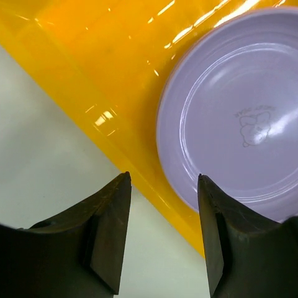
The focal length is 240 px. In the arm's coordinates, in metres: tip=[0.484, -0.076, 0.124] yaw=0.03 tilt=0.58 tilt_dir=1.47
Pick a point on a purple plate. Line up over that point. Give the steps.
Purple plate: pixel (267, 118)
Where the gripper would land: (162, 146)
Gap right in the image ≈ 0.107 m
Gap up in the image ≈ 0.019 m
Image right, in the arm's axes = (cos(yaw), sin(yaw)) = (cos(0.03), sin(0.03)) = (1.000, 0.030)
Image up, in the arm's axes = (-sin(yaw), cos(yaw)) = (-0.030, 1.000)
Move = gap right × image right + gap up × image up = 0.107 × (1.000, 0.030) + 0.019 × (-0.030, 1.000) = (0.106, 0.022) m
New position = tip + move = (0.484, -0.076) + (0.106, 0.022) = (0.590, -0.054) m
Distance to move = √(0.106² + 0.022²) = 0.108 m
Lined up already (within 0.02 m)? 0.108 ≥ 0.02, so no
